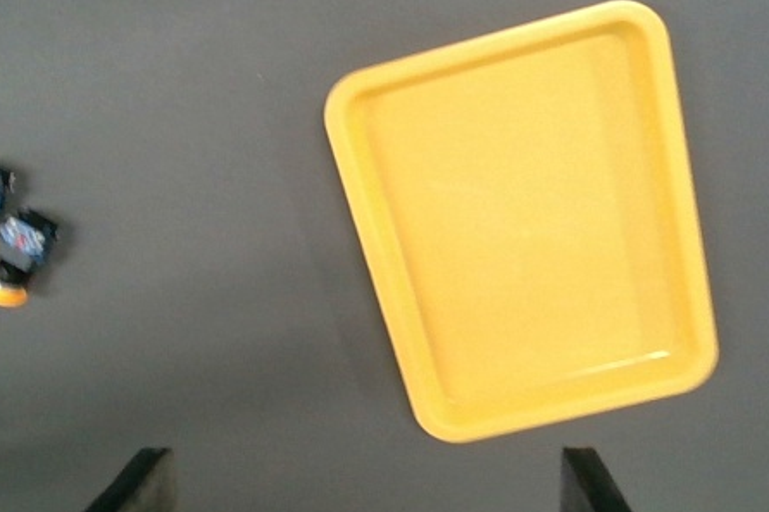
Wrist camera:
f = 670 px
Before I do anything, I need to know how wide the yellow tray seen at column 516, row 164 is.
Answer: 26.5 cm
